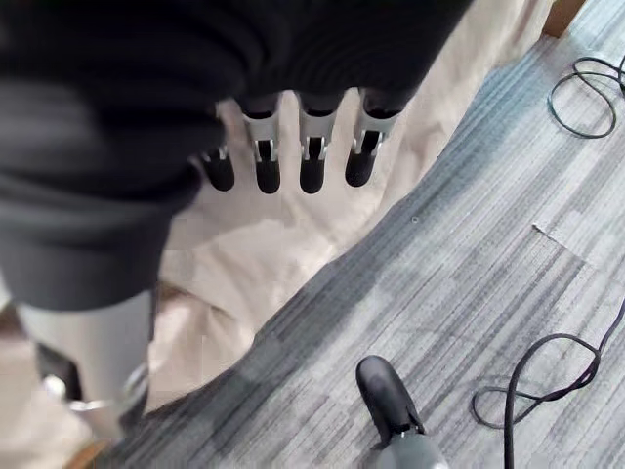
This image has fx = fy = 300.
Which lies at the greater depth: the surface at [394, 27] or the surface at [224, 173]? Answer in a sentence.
It would be the surface at [224, 173].
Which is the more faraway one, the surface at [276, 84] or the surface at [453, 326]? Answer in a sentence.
The surface at [453, 326] lies farther out.
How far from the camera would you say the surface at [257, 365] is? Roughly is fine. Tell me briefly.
Around 24 in.
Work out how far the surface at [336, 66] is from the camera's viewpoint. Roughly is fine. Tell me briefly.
Maybe 3 in.
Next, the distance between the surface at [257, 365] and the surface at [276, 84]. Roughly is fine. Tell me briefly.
Somewhere around 24 in.
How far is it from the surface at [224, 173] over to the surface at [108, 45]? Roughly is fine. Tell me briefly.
About 5 in.
